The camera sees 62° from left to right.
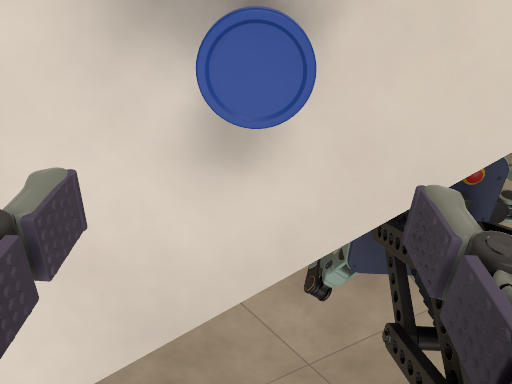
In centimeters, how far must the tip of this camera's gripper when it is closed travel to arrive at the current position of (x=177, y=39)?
19.7

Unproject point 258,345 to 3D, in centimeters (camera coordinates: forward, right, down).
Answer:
(167.2, 1.0, 60.4)

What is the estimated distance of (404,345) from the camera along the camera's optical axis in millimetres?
722

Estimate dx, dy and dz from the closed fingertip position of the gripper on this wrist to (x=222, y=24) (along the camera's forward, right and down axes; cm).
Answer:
(7.3, -1.4, -8.8)

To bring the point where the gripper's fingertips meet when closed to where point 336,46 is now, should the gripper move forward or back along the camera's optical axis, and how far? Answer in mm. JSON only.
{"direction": "forward", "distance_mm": 155}

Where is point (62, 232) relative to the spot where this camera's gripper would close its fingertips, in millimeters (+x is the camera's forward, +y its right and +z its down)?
(-15, -54, 8)

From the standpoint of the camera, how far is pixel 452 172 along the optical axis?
34.6 centimetres

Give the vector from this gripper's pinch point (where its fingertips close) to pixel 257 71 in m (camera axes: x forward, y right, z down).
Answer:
(0.087, 0.004, -0.069)

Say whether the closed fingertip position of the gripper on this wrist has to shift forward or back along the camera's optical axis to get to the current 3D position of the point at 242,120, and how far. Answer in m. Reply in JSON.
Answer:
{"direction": "forward", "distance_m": 0.100}

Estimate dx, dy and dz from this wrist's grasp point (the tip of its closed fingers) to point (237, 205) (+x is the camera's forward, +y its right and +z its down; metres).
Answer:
(0.226, -0.013, 0.007)

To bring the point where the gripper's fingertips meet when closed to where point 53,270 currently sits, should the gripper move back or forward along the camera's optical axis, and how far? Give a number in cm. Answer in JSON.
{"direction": "back", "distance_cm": 1.9}

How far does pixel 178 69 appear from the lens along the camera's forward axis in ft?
1.00

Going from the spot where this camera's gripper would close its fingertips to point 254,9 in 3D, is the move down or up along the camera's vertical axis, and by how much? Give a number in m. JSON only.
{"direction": "up", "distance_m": 0.094}

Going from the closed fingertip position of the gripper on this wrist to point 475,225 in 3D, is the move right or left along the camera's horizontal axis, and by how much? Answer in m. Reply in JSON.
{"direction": "right", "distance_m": 0.063}

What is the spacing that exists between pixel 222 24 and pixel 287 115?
59mm

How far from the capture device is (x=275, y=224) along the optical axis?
37.6 centimetres

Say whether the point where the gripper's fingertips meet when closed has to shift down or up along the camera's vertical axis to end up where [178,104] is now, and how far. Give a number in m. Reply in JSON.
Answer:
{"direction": "up", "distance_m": 0.070}

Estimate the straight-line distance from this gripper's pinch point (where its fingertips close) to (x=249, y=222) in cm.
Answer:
23.7

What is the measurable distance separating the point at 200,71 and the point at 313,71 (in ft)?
0.20

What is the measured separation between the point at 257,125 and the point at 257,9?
0.06 m
